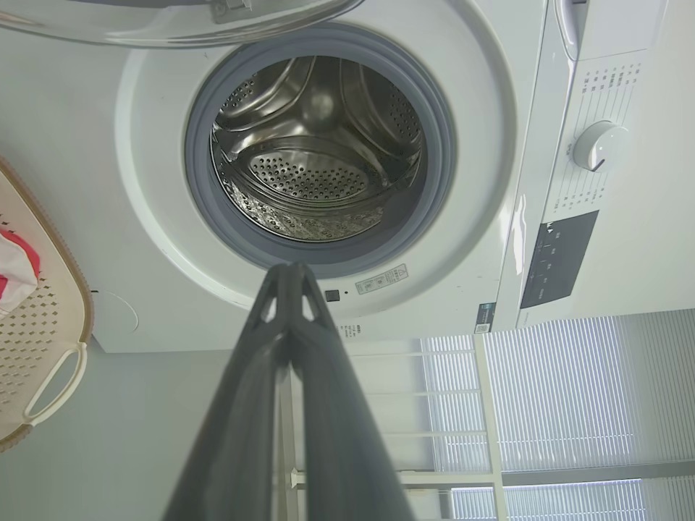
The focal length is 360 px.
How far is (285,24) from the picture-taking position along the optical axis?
0.343 metres

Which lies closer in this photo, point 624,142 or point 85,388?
point 624,142

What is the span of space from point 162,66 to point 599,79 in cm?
49.0

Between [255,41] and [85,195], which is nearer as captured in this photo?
[255,41]

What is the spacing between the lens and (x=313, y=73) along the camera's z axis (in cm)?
72.4

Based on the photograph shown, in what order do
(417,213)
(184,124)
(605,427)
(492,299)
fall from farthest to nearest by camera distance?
(605,427) > (492,299) > (417,213) > (184,124)

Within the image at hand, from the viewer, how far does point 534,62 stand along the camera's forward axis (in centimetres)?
39.1

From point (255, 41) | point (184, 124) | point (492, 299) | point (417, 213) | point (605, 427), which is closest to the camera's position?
point (255, 41)

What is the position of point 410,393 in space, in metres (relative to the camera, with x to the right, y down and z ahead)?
(0.339, 0.736, 2.044)

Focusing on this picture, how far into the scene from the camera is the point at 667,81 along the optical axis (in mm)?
426

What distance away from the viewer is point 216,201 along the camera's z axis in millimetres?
482

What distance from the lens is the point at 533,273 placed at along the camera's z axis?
560 mm

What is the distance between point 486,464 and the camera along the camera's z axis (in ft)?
6.352

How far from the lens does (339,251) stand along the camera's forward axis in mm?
560

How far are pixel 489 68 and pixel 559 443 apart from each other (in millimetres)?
2111

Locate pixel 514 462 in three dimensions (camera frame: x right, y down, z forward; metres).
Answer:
(0.844, 1.036, 1.927)

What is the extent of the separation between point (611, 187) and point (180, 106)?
56.1cm

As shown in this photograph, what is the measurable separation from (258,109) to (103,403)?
692 millimetres

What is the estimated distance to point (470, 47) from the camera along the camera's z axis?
15.11 inches

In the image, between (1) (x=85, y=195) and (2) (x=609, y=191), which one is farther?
(2) (x=609, y=191)

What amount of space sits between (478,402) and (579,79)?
75.07 inches

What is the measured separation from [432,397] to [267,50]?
6.549 feet

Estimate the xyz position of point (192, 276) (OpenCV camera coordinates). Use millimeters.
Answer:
(-241, 25, 529)
